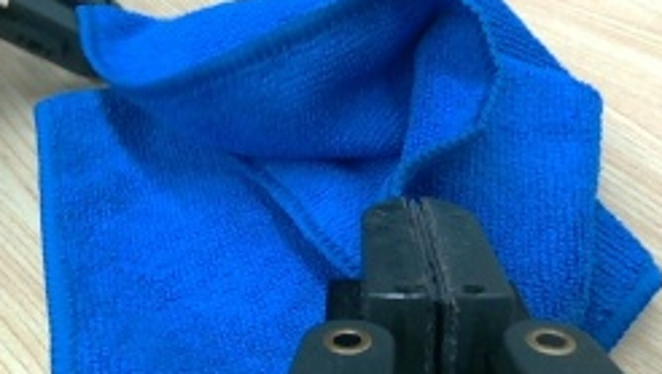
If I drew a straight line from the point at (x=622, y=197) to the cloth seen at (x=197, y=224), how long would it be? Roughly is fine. 13 centimeters
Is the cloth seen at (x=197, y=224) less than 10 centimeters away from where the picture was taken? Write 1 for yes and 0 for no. 0
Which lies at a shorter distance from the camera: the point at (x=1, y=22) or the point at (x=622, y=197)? the point at (x=622, y=197)
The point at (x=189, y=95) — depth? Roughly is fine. 17 centimeters
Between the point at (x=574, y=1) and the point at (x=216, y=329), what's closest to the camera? the point at (x=216, y=329)
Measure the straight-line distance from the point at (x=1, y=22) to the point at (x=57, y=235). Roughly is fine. 9 centimeters
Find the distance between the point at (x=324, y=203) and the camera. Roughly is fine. 16 centimeters
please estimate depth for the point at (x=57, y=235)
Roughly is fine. 18 centimeters
